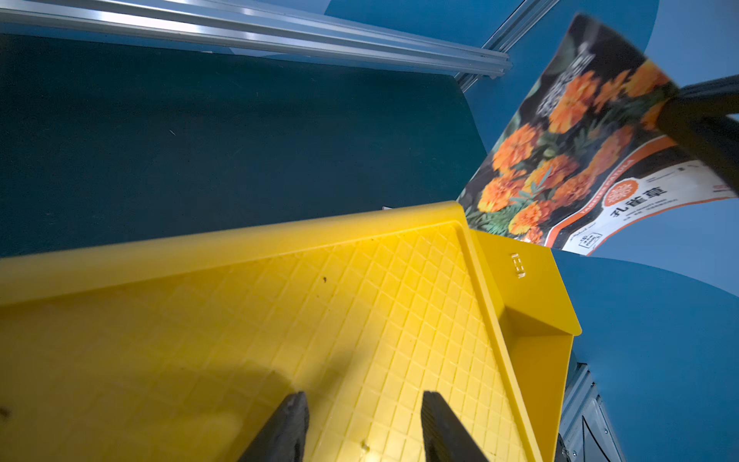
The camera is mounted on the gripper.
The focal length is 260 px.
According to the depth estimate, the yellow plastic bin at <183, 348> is 0.087 meters from the camera.
